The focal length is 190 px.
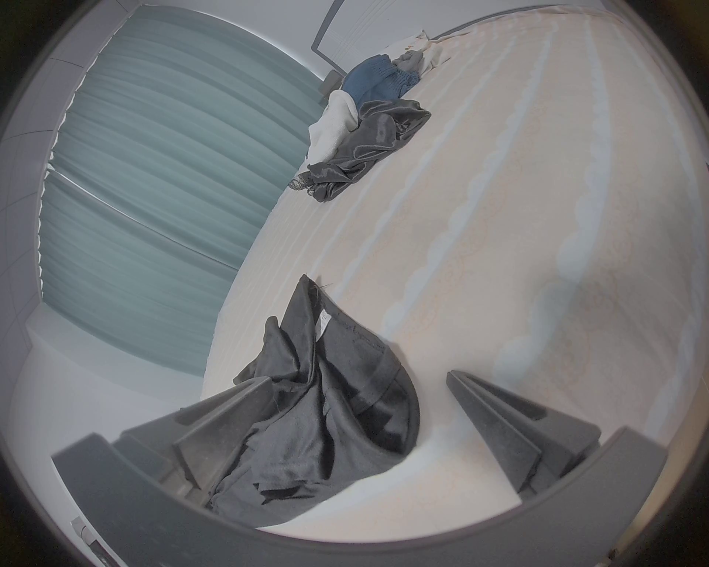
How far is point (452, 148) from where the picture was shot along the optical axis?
14.5 cm

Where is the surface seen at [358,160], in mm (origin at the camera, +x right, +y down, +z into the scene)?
(7, -178, 247)

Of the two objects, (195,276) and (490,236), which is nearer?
(490,236)

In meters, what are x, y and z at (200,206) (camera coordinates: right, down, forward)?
(-1.193, -0.599, 1.176)

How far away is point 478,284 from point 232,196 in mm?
1681

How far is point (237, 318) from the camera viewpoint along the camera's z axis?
1.872ft

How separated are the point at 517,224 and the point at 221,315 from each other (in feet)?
4.564

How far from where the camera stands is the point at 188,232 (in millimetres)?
1216

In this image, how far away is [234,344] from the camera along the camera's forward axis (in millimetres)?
476

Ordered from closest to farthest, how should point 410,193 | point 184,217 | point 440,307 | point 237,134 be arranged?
point 440,307 < point 410,193 < point 237,134 < point 184,217

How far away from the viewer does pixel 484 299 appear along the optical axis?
88 millimetres

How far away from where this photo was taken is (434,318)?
0.350 feet

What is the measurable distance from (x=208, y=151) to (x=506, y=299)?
1766 millimetres

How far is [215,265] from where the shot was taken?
4.723 feet

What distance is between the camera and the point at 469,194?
0.385 feet

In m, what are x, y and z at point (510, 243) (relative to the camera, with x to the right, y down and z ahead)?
(0.086, -0.022, 0.086)

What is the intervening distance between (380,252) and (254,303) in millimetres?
392

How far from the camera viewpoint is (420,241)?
0.451ft

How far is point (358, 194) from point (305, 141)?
1.462 m

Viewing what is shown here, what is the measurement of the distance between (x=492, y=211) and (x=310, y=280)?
0.188 meters

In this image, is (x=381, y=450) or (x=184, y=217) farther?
(x=184, y=217)

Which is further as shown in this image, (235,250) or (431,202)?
(235,250)

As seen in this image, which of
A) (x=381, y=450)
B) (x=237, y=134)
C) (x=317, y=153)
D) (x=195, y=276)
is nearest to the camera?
(x=381, y=450)
